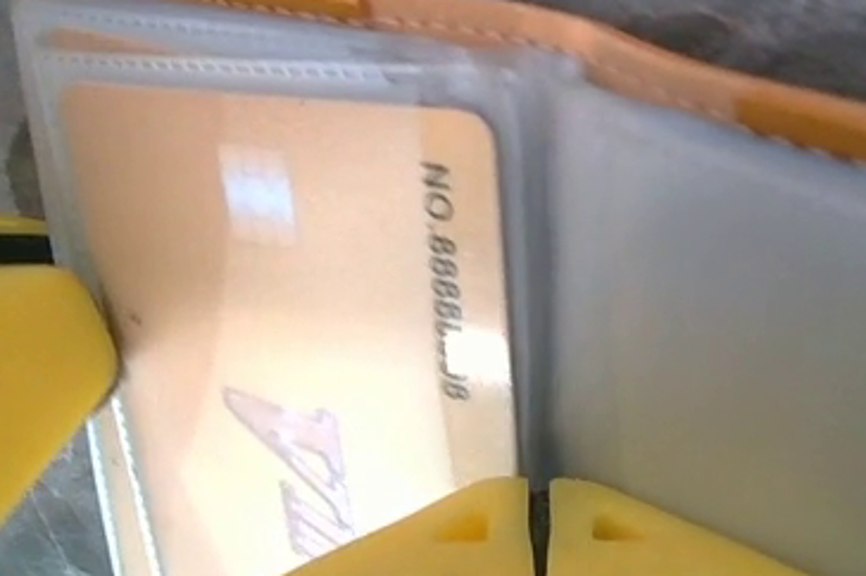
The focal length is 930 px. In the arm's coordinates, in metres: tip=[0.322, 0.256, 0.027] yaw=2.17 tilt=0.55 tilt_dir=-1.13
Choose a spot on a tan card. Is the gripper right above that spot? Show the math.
Tan card: pixel (303, 267)
Where the gripper would land: (595, 473)
Gap right in the image ≈ -0.027 m
Gap up in the image ≈ 0.024 m
Image right, in the arm's axes = (cos(yaw), sin(yaw)) = (cos(2.17), sin(2.17)) = (-0.564, 0.826)
Image up, in the arm's axes = (-sin(yaw), cos(yaw)) = (-0.826, -0.564)
Move = gap right · image right + gap up · image up = -0.027 · (-0.564, 0.826) + 0.024 · (-0.826, -0.564) = (-0.005, -0.036) m
New position = tip + move = (0.322, 0.256) + (-0.005, -0.036) = (0.317, 0.220) m
Length of the move = √((-0.005)² + (-0.036)²) = 0.036 m
Lined up (within 0.02 m)? 0.036 ≥ 0.02, so no
